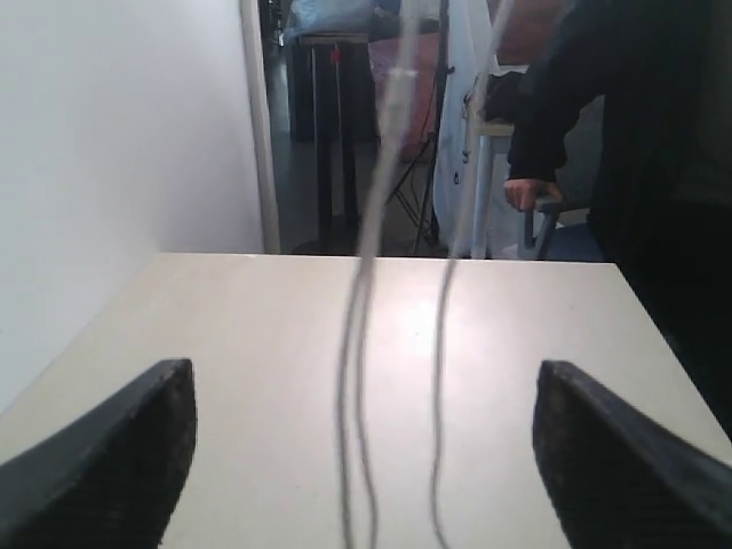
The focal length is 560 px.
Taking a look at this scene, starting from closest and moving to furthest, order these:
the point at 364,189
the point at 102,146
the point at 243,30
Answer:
the point at 102,146
the point at 243,30
the point at 364,189

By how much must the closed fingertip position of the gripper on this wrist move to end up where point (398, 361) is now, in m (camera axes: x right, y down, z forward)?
(0.036, 0.094, 0.504)

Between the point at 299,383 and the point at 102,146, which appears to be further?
the point at 102,146

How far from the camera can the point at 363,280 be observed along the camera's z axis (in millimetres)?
759

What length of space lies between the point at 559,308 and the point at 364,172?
103.80 inches

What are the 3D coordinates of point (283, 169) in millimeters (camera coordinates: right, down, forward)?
(-485, -471, 3353)

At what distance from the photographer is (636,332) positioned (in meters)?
0.68

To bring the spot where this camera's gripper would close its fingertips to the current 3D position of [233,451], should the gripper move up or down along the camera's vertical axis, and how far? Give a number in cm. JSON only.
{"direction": "down", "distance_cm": 15.0}

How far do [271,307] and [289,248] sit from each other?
1.70m

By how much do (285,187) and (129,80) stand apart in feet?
7.67

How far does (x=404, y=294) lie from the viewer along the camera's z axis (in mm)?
754

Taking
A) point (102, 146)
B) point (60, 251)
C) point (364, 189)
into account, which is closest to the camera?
point (60, 251)

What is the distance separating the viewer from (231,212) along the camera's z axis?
118.5cm

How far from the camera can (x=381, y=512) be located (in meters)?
0.45

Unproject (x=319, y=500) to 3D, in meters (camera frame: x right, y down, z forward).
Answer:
(-0.036, 0.205, 0.462)

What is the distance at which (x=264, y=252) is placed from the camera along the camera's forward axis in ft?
4.80

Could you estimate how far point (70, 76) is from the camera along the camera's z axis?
2.094ft

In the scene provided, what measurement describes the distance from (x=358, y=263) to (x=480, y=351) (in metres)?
0.24

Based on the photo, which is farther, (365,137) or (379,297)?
(365,137)

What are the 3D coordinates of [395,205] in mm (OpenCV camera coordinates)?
(160, -225, 2905)

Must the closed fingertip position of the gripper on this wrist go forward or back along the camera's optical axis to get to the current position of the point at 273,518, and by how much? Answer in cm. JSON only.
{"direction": "forward", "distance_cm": 32.8}

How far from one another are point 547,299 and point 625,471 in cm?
69.3

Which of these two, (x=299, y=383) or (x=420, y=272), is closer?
(x=299, y=383)

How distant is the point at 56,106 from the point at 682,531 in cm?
69.2

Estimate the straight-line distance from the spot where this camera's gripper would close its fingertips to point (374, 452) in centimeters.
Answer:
41.6

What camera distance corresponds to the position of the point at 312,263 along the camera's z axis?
837 millimetres

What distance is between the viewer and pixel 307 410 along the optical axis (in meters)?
0.56
